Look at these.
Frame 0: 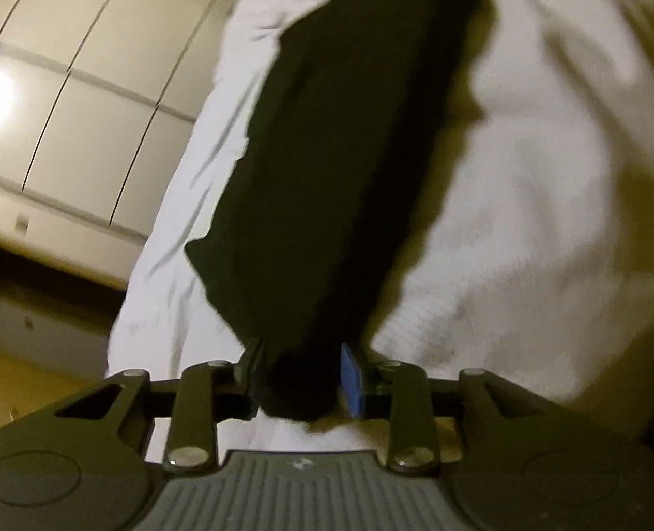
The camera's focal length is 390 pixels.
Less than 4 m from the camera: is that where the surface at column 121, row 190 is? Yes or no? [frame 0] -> yes
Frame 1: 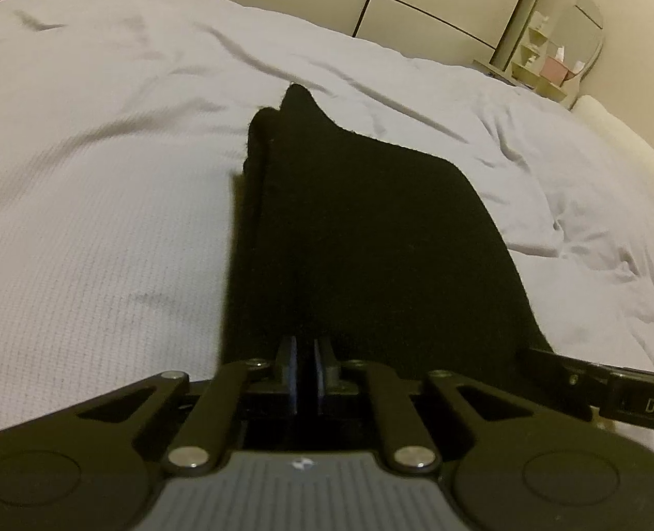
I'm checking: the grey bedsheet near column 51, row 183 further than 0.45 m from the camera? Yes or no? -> no
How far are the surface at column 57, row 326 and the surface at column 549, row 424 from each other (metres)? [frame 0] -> About 3.780 m apart.
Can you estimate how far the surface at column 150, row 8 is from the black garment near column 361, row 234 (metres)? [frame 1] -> ~0.566 m
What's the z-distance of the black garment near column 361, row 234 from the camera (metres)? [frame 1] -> Roughly 0.206 m.
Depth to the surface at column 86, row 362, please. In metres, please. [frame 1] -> Maybe 0.127 m.
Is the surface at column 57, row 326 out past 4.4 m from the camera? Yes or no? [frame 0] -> no
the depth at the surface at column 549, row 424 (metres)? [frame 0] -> It's 0.065 m away.
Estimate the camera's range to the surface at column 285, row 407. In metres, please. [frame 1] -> The camera is 0.093 m from the surface at column 285, row 407.
